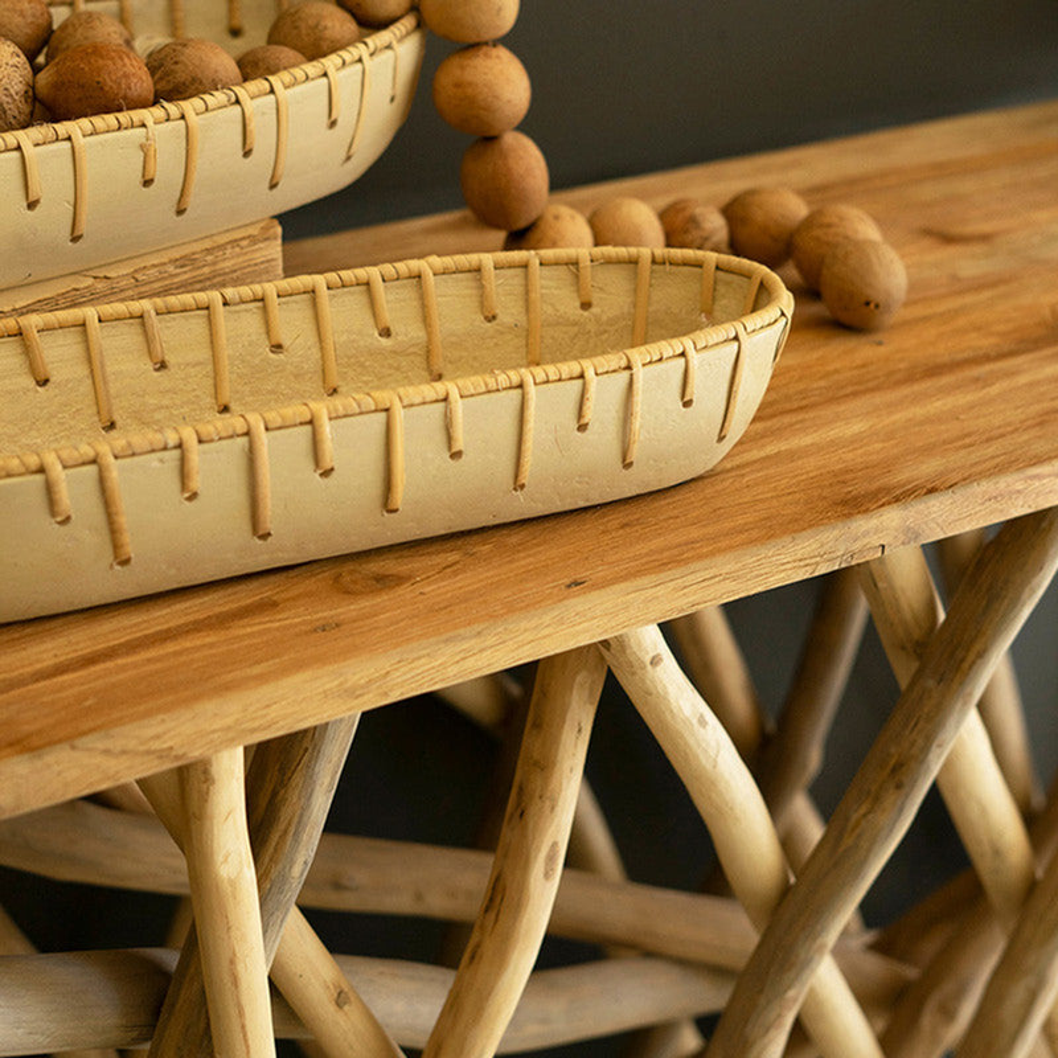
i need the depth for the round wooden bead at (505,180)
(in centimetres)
Estimated at 87.9 cm.
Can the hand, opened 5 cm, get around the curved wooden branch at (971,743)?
Yes.
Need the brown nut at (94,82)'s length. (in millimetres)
Looks like 45 mm.
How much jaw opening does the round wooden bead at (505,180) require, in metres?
The round wooden bead at (505,180): about 0.038 m.
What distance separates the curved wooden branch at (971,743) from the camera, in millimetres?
About 902 mm.
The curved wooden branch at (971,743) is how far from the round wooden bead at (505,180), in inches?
~12.9 in
